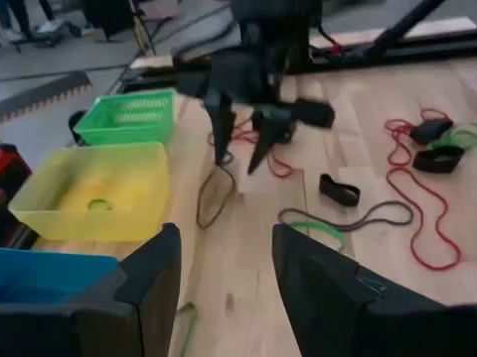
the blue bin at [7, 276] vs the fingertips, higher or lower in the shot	Lower
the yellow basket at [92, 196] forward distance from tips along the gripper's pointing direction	34.9 cm
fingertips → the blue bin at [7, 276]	36.3 cm
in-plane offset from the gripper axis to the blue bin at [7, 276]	23.4 cm left and 17.6 cm down
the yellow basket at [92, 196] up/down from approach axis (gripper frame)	13.1 cm down
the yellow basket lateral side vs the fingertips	Left
